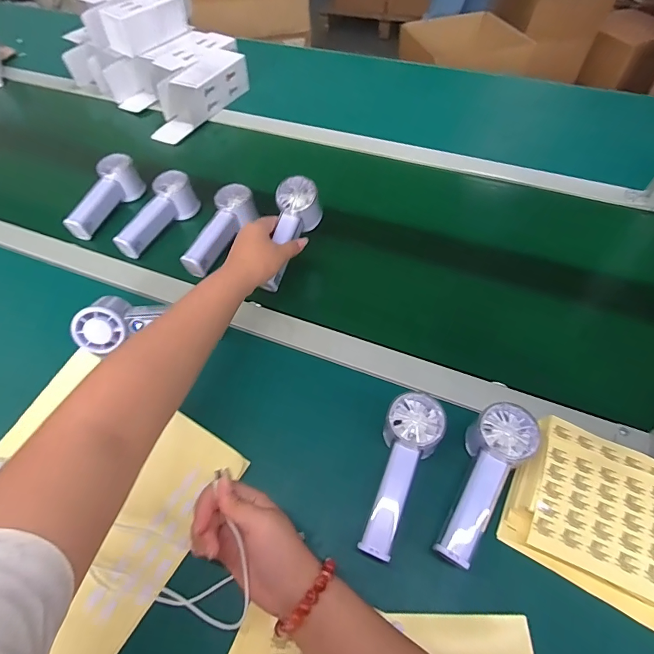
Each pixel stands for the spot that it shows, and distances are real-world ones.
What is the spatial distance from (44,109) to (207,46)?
0.607 m

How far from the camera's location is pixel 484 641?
0.333 metres

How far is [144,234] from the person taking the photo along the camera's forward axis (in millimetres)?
606

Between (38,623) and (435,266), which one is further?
(435,266)

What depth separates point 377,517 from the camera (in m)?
0.353

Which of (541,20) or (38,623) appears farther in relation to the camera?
(541,20)

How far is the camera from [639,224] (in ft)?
2.283

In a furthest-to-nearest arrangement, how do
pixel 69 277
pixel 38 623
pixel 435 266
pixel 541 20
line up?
pixel 541 20, pixel 435 266, pixel 69 277, pixel 38 623

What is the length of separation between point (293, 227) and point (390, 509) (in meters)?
0.357

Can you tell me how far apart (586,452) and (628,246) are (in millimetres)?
505

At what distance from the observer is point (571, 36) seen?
199.5 centimetres

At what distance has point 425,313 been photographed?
108.8 centimetres

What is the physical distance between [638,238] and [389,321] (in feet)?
1.958

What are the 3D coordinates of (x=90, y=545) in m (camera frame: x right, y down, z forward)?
(-0.163, 0.150, 0.273)

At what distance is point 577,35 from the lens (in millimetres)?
1978

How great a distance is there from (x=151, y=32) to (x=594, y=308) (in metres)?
1.079

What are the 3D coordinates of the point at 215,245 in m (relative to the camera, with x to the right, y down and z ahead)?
(-0.162, -0.118, 0.577)

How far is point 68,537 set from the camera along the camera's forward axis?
0.259 m

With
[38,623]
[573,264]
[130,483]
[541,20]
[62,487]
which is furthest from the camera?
[541,20]

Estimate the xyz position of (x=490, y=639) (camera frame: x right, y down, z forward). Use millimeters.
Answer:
(137, 262, 333)

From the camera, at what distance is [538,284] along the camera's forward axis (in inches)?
34.35

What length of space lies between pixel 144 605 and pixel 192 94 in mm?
831

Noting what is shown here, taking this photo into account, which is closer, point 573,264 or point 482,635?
point 482,635
